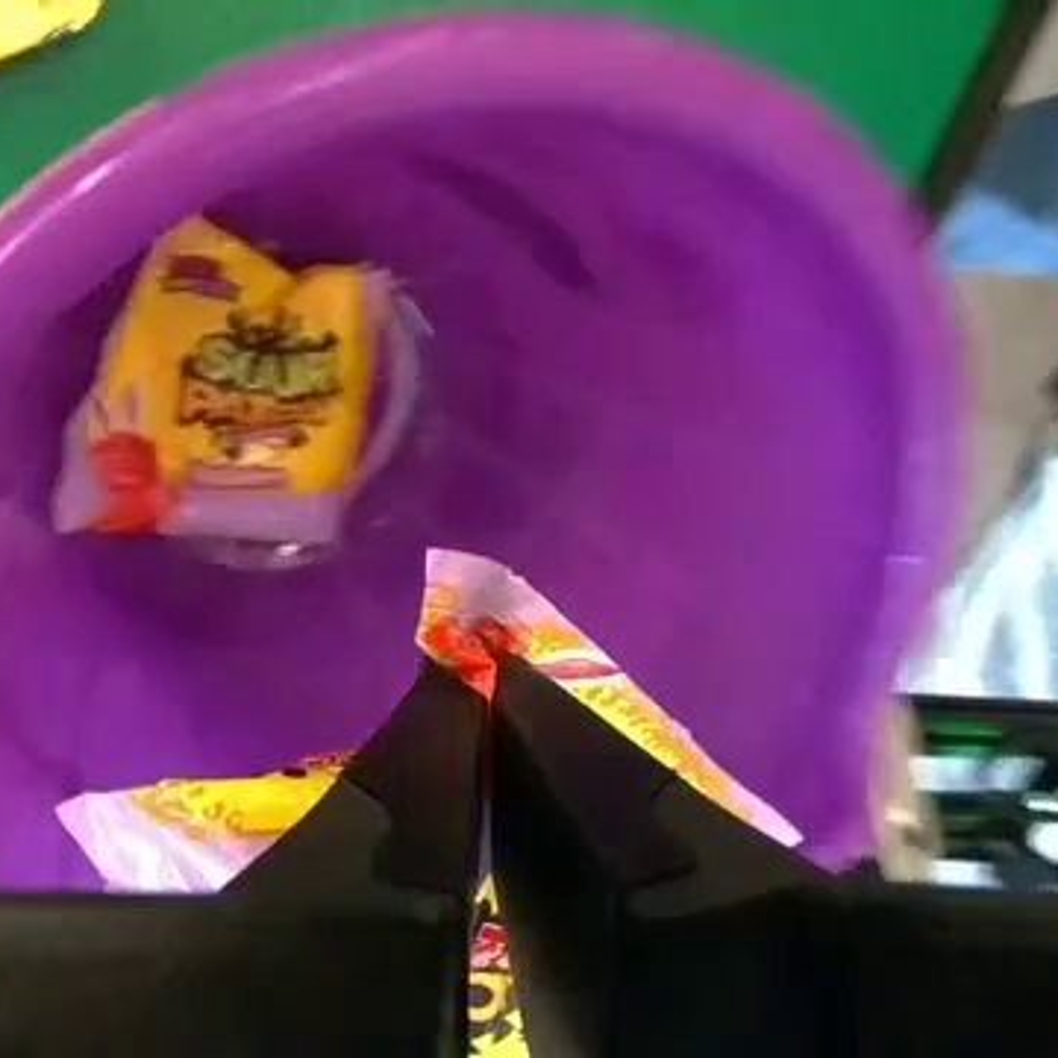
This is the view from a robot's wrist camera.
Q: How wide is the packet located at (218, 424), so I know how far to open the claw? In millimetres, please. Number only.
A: 62
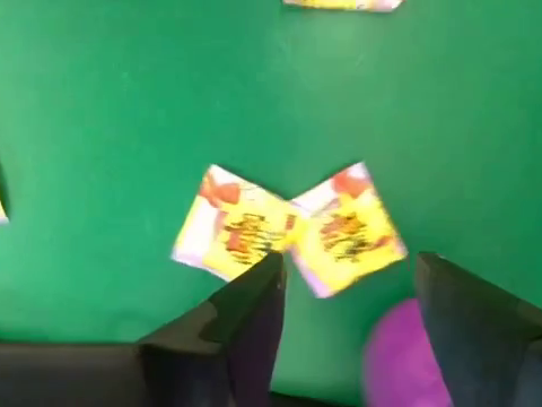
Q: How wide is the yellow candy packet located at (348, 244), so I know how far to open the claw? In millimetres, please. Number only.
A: 81
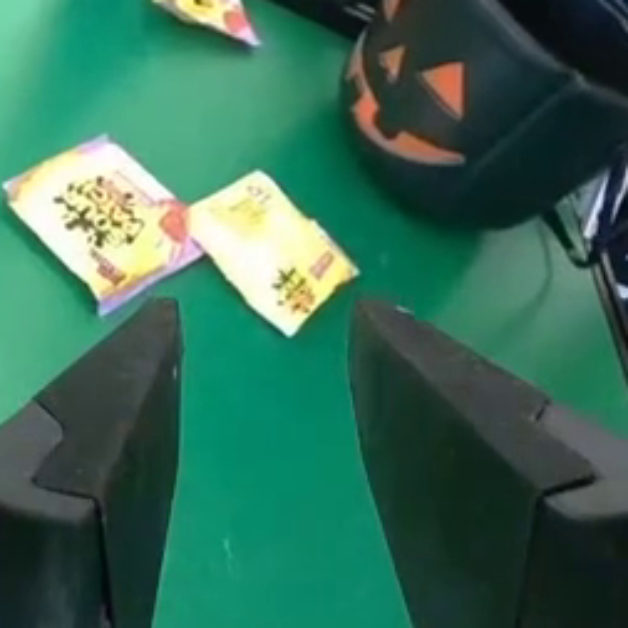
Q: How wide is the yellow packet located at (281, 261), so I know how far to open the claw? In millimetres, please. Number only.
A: 76
